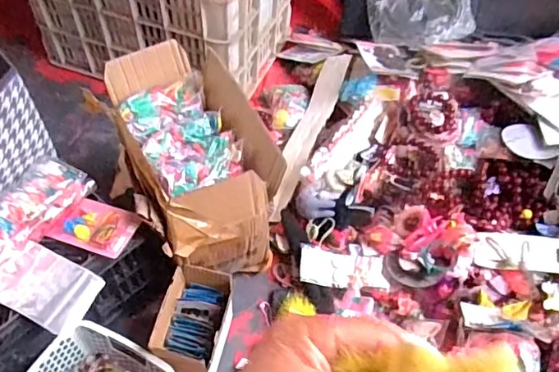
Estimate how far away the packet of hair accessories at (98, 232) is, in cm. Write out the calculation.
Endpoints: (58, 216), (130, 241)
True size ≈ 10.6 cm
Apparent size = sqrt((130 - 58)^2 + (241 - 216)^2) = 76 px
Focal length ≈ 530 px
Depth = focal length * true size / apparent size = 530 * 10.6 / 76 = 73.9 cm
